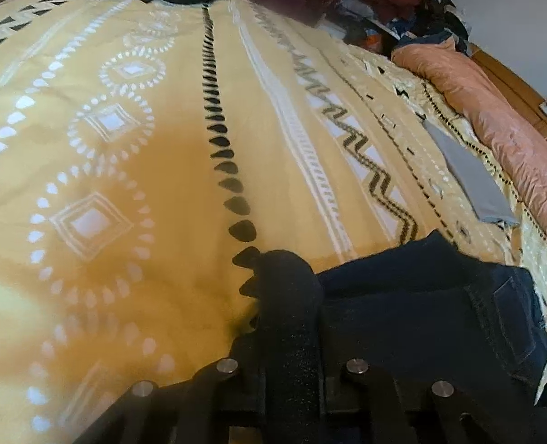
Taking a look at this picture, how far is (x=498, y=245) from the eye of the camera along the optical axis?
19.33 inches

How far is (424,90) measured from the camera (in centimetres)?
109.6

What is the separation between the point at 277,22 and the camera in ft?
2.578

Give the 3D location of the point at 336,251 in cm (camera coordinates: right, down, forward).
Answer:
(4.9, 2.3, 21.6)

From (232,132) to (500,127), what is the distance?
1151 mm

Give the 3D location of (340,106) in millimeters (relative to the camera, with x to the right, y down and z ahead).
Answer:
(113, -204, 449)

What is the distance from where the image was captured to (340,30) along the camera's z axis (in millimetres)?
1319

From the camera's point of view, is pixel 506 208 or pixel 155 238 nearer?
pixel 155 238

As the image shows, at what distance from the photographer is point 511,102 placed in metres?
0.993

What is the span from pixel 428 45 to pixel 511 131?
27.68 inches

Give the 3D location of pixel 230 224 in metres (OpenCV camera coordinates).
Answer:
(-0.028, 0.001, 0.183)

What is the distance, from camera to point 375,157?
0.377m

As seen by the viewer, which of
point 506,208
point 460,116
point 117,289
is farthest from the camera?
point 460,116

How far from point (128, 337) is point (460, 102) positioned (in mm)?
1353

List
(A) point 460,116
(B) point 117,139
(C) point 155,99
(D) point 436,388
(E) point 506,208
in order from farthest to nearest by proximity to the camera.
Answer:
(A) point 460,116
(E) point 506,208
(C) point 155,99
(B) point 117,139
(D) point 436,388

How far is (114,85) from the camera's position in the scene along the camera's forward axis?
221mm

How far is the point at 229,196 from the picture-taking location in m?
0.198

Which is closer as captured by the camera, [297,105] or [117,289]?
[117,289]

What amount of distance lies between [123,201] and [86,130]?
3.23 inches

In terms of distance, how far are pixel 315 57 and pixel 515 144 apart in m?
0.875

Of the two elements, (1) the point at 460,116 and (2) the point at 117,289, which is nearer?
(2) the point at 117,289

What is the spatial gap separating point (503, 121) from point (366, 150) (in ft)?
3.211

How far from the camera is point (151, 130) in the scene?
20.4cm
